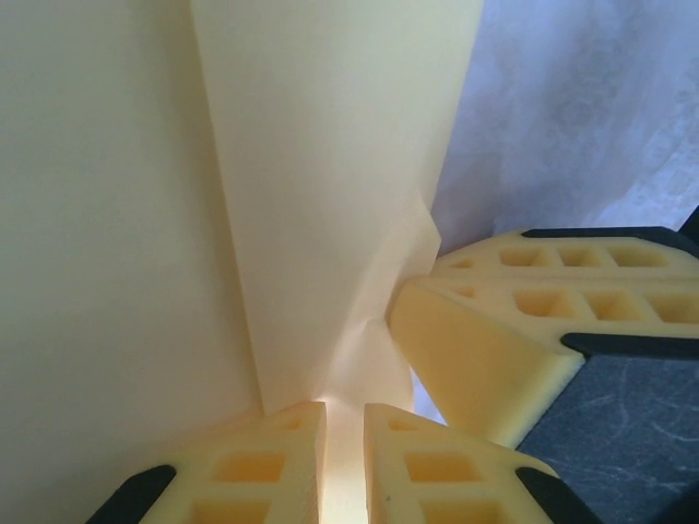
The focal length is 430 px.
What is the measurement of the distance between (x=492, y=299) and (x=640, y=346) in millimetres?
25

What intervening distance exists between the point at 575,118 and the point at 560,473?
9.9 centimetres

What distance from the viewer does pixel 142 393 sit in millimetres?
69

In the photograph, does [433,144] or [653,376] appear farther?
[433,144]

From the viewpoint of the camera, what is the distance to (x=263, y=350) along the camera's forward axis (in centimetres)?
8.1

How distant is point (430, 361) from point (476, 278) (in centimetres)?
2.0

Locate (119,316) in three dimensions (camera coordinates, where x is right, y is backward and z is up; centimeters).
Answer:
(-3.2, -6.1, -0.7)

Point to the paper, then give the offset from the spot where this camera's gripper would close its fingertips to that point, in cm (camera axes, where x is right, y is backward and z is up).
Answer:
[328,164], offset (-0.3, 2.0, 5.2)

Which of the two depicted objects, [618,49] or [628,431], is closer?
[628,431]

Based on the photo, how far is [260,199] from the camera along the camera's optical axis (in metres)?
0.07

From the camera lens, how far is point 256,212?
6.8 cm

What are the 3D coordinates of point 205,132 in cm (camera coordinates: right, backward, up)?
(-1.9, -5.9, 1.8)

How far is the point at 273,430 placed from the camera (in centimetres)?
7.5

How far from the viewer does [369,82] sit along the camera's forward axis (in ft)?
0.24

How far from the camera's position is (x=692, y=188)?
9.83 inches

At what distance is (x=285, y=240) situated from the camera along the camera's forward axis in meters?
0.07

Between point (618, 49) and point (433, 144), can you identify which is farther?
point (618, 49)

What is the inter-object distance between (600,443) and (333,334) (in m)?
0.05
